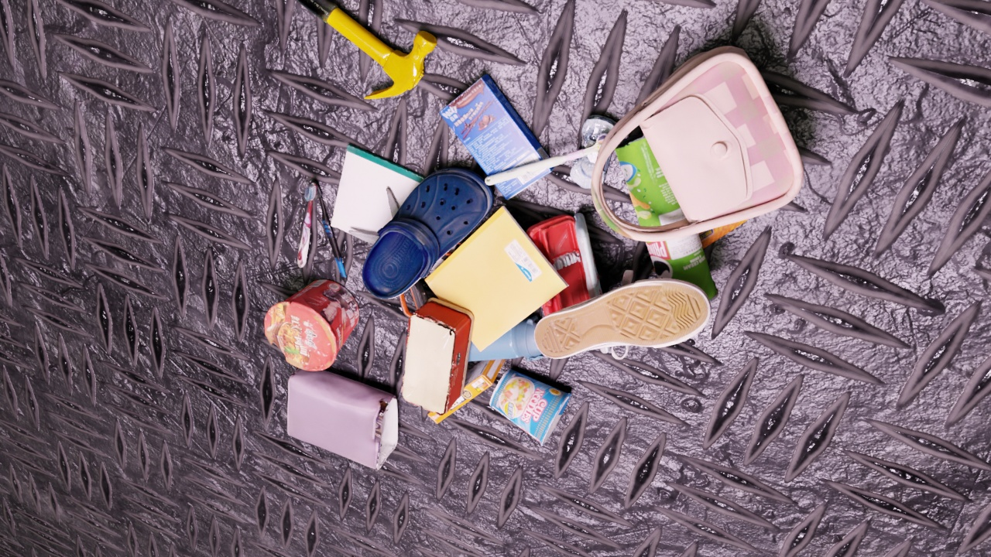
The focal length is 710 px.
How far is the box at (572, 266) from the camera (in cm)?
101.3
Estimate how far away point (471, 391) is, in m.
1.19
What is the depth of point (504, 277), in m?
1.04
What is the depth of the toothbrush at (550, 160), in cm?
95.2
